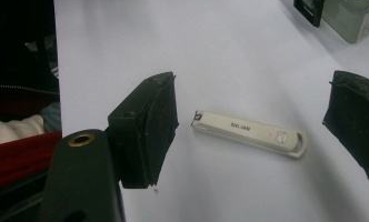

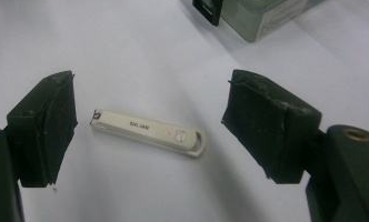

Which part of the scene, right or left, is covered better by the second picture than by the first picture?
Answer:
right
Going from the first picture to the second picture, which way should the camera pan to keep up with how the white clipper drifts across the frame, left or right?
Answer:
left
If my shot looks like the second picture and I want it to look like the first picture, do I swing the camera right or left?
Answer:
left
